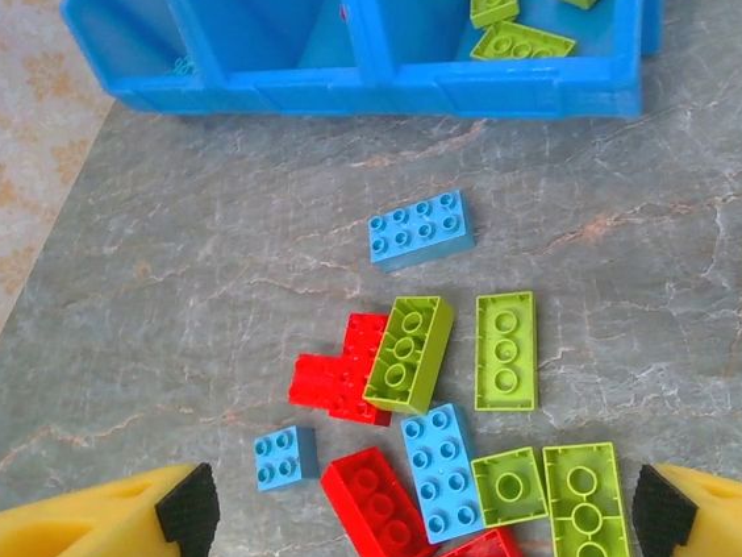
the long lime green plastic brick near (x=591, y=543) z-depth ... 9 in
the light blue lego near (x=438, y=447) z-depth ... 10 in
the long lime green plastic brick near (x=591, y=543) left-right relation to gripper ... right
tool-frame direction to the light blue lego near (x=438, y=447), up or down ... down
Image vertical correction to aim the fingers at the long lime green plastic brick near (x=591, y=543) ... down
